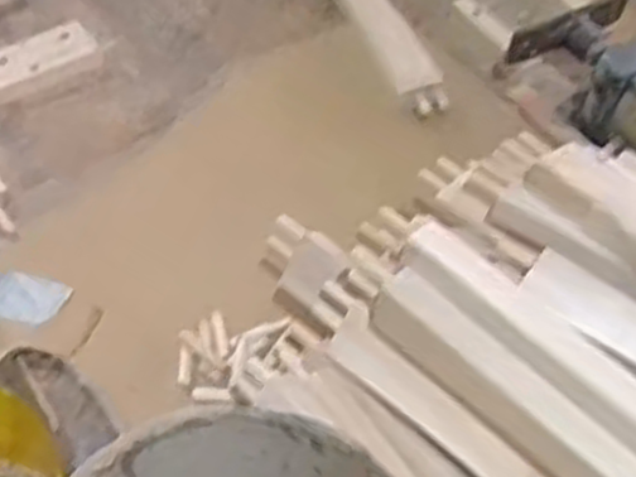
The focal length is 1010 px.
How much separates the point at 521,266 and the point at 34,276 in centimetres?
41.5

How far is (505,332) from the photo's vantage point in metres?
0.66

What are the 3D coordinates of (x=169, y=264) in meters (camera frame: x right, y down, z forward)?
(-0.130, 0.023, 0.879)

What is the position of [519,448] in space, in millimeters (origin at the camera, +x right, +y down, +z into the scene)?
(132, 138, 661)

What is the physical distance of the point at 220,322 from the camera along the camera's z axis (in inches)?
32.52

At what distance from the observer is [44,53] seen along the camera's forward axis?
3.356 feet

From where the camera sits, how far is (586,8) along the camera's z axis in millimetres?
1000

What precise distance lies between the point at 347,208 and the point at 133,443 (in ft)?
1.31

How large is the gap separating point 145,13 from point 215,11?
7.6cm

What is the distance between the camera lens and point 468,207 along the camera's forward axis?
0.78 m

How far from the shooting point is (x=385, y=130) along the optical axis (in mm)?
969

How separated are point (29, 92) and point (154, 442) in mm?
540

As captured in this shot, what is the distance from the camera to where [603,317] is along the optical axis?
681 millimetres

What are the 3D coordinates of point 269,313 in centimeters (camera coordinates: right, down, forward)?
(-4.2, 6.4, 85.6)

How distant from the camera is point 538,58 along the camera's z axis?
3.389 feet

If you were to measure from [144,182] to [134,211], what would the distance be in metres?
0.04

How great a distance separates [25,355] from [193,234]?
183 millimetres

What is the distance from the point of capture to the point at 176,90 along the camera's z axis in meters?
1.03
